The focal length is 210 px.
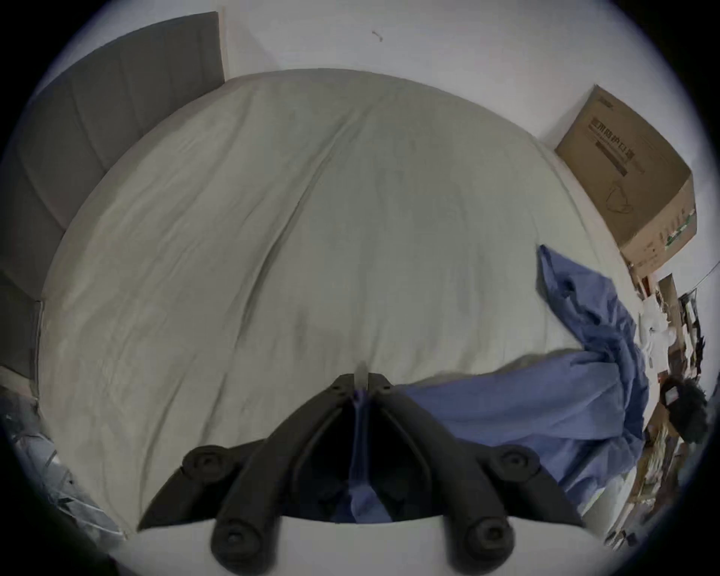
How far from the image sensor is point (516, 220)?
21.2 cm

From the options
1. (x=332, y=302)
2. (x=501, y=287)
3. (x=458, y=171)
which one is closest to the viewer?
(x=332, y=302)

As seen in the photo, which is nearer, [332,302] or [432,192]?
[332,302]

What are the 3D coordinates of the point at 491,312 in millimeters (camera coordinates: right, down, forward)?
(107, 19, 153)

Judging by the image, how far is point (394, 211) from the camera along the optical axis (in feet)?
0.594

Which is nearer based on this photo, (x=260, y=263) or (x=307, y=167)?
(x=260, y=263)

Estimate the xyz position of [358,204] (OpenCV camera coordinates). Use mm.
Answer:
(-2, -75, 179)

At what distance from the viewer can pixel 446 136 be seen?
0.282 metres

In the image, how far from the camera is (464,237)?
18.1 cm

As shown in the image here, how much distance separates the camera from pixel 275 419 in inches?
4.12

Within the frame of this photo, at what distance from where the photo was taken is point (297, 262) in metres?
0.148

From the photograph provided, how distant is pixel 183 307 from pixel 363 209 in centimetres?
16.6

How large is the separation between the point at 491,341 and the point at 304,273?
5.89 inches

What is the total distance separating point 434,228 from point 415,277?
0.058 m

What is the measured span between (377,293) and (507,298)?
120mm

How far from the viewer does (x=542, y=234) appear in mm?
214

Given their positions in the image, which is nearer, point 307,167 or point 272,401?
point 272,401

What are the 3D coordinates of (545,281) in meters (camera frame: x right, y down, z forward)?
(0.206, -0.009, 0.179)

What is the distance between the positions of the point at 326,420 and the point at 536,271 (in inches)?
9.62

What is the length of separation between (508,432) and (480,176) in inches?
11.90

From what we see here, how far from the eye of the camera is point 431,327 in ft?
0.464

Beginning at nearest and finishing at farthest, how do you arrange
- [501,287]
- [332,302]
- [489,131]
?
[332,302] → [501,287] → [489,131]

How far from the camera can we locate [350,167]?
20.0 cm
